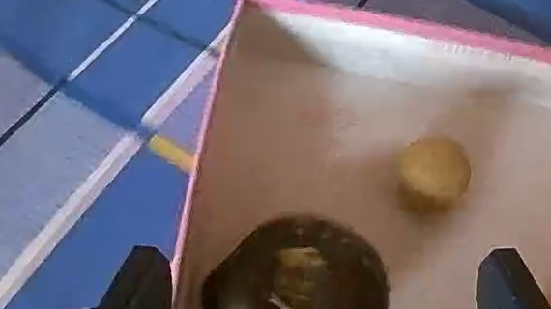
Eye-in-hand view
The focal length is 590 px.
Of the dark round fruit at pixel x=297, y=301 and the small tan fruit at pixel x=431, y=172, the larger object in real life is the dark round fruit.
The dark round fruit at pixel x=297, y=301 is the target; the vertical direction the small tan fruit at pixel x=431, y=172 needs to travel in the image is down.
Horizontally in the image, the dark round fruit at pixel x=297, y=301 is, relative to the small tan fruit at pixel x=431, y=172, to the left.
